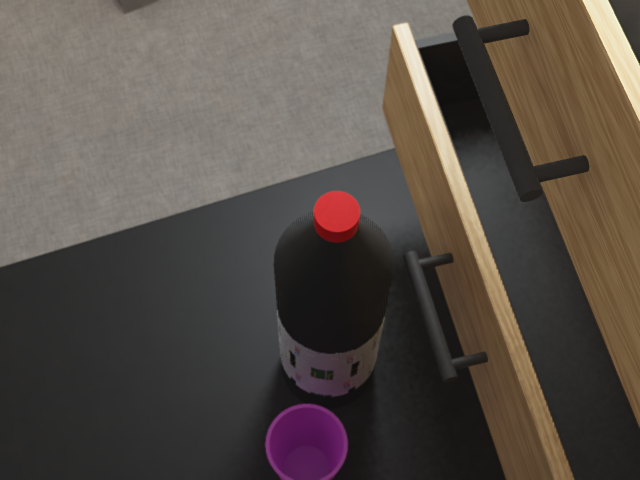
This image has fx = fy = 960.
Please verify whether the lens is less than 2 m from the bottle at (331, 300).
Yes.
What's the depth of point (429, 196) in this frame?
Approximately 0.747 m.
I need to know: is the cup at (306, 443) over 2 m from the camera?
No.
Give an estimate of the distance between point (487, 349) and point (354, 212).
Approximately 0.146 m.
What's the camera depth reading for point (318, 380)?
Approximately 0.811 m.
Distance of point (421, 27) from the lens?
Approximately 2.148 m.
